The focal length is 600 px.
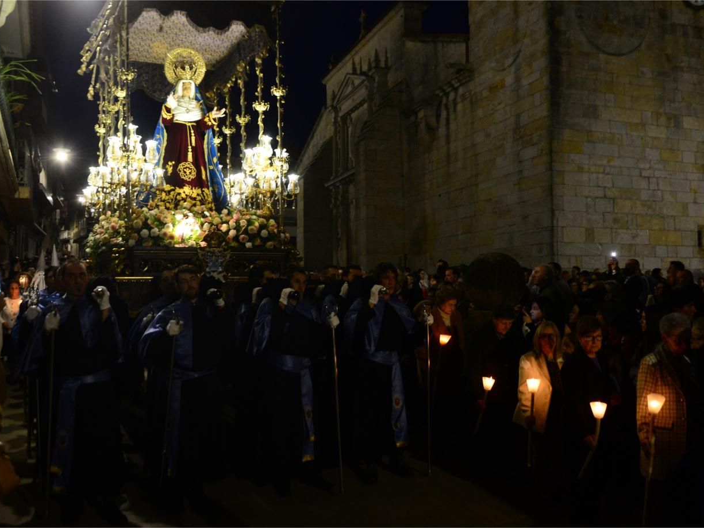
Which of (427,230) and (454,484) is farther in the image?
(427,230)

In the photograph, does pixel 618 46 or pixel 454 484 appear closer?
pixel 454 484

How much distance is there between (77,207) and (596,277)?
52310mm

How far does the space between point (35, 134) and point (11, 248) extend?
7194mm

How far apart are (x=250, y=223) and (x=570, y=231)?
22.5 feet

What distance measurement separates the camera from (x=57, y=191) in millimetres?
43635

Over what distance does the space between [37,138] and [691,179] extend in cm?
2864

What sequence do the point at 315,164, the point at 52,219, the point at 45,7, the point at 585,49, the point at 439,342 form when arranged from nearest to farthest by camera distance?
the point at 439,342 < the point at 585,49 < the point at 45,7 < the point at 315,164 < the point at 52,219

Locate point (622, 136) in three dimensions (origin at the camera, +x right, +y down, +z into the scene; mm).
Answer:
(5989, -2823, 13225)

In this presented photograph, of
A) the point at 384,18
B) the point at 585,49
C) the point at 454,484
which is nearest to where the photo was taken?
the point at 454,484

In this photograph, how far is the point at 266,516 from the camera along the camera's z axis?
4.54 metres

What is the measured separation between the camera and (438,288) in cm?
666

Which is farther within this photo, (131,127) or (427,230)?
(427,230)

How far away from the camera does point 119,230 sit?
9374 millimetres

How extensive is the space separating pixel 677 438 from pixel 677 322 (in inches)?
30.1

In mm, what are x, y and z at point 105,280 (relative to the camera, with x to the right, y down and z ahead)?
(-2333, 157, 5643)

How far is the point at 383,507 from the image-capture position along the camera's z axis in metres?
4.69

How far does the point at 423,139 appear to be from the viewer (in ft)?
61.9

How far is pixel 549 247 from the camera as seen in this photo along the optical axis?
12651 millimetres

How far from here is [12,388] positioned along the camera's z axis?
9.79 meters

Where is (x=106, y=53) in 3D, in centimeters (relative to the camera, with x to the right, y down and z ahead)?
(-467, -402, 1136)

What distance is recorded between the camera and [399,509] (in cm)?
463

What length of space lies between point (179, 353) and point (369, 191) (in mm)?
15359
